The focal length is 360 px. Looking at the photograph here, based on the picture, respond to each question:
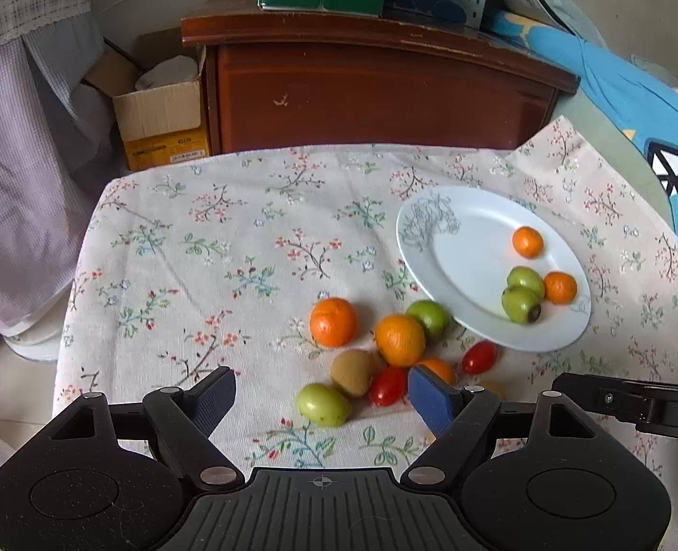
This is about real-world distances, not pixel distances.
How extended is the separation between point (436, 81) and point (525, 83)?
137 millimetres

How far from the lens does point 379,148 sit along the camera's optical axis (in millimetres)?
401

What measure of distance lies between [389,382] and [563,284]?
0.185 m

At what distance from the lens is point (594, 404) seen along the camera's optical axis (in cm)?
14.5

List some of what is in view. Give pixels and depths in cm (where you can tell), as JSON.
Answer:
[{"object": "cardboard box", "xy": [161, 119], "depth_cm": 41.3}, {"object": "brown kiwi", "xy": [353, 373], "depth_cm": 20.4}, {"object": "dark wooden cabinet", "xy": [370, 96], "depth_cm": 35.5}, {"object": "blue cushion", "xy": [631, 96]}, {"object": "white plate", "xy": [460, 253], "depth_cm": 31.2}]

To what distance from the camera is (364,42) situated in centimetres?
29.0

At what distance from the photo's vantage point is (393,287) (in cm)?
27.9

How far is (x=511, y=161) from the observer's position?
0.452m

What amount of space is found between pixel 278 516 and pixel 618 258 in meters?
0.472

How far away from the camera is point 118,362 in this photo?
202 millimetres

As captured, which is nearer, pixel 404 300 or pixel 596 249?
pixel 404 300

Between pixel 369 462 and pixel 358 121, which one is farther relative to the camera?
pixel 358 121

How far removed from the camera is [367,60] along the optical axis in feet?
1.040

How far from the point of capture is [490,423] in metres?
0.080

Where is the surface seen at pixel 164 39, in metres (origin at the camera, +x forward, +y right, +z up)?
(0.539, -0.346, 0.483)

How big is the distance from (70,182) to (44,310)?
220 millimetres

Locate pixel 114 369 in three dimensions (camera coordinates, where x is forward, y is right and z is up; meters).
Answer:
(0.198, -0.150, -0.062)

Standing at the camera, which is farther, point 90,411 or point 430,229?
point 430,229
